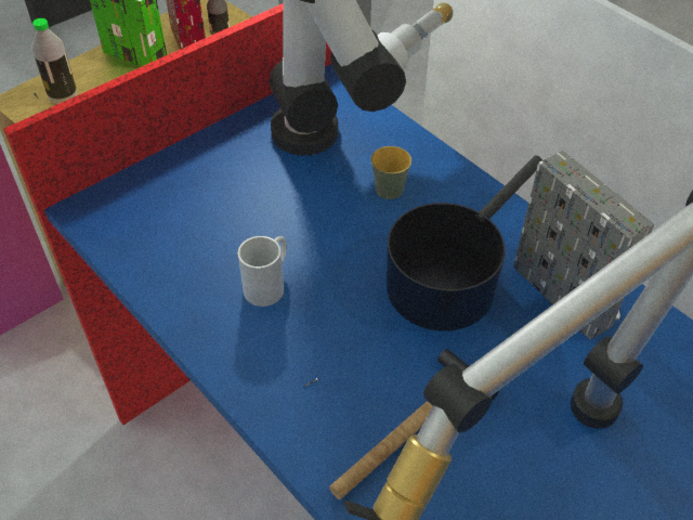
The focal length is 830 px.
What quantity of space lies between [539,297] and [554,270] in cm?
8.0

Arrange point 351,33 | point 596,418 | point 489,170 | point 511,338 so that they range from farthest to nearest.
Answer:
point 489,170, point 351,33, point 596,418, point 511,338

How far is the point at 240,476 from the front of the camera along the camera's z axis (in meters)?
2.127

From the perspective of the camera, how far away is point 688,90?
64.05 inches

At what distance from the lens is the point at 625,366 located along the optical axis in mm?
1199

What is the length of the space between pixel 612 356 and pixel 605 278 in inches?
8.38

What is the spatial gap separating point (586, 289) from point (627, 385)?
0.886 ft

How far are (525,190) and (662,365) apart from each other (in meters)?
0.864

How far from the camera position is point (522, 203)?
1.633 m

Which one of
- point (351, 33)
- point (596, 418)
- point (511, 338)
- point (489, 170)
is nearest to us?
point (511, 338)

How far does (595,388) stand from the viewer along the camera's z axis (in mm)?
1262

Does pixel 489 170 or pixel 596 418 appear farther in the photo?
pixel 489 170

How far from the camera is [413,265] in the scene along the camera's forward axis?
1520mm

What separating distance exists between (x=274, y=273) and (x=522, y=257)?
444 millimetres

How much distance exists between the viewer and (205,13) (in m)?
2.273

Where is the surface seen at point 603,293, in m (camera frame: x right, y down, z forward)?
(0.323, 0.042, 1.036)

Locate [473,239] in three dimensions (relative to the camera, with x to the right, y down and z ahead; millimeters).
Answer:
(231, -36, 1504)

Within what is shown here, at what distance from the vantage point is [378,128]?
5.830 ft

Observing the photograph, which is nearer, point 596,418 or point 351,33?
point 596,418

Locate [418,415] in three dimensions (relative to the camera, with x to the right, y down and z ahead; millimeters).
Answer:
(112, 242, 1293)

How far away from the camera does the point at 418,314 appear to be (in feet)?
4.634

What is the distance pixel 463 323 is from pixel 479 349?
5.2 cm
